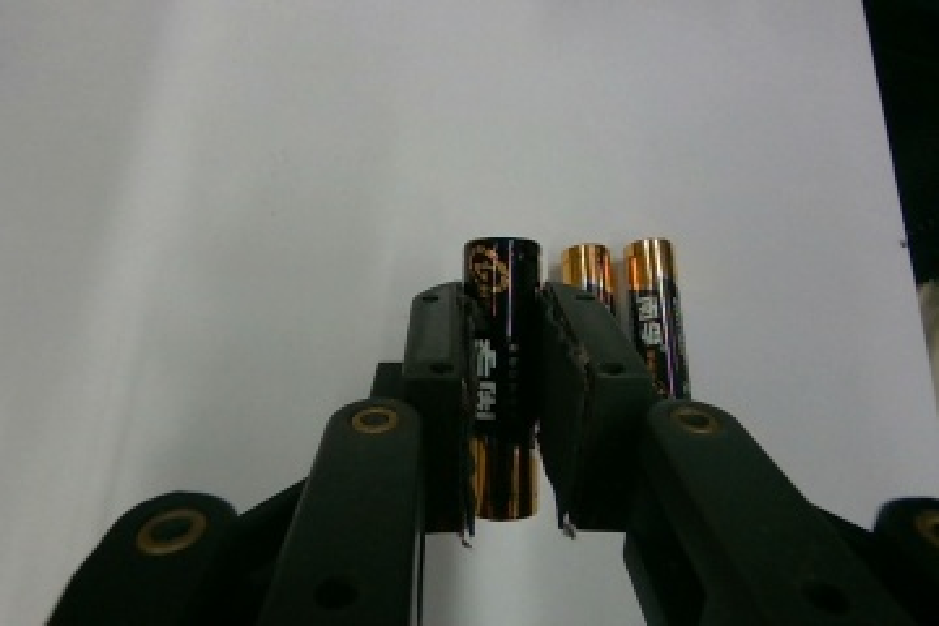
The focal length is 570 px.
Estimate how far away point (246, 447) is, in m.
0.157
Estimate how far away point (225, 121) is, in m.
0.187
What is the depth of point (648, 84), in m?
0.191
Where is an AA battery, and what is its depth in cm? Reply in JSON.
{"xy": [499, 256], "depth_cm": 9.7}
